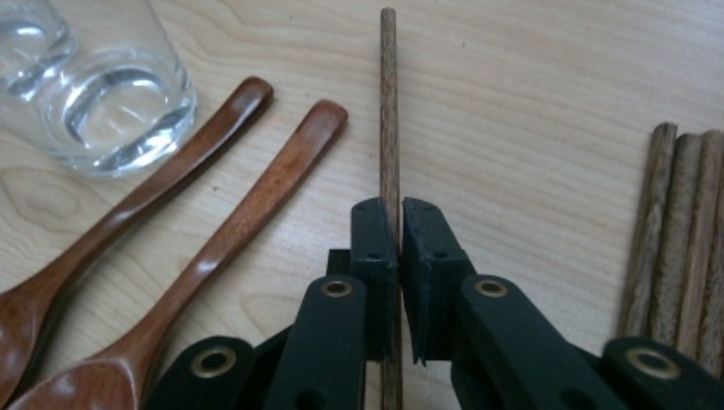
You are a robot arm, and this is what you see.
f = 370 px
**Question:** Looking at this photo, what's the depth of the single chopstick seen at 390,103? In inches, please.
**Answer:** 5.2 in

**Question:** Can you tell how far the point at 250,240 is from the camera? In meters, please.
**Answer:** 0.137 m

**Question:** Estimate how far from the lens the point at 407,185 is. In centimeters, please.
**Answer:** 14.4 cm

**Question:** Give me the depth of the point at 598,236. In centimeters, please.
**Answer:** 13.0 cm

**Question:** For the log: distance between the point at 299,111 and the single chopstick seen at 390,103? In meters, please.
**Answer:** 0.049 m

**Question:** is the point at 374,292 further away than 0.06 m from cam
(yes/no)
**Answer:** Yes

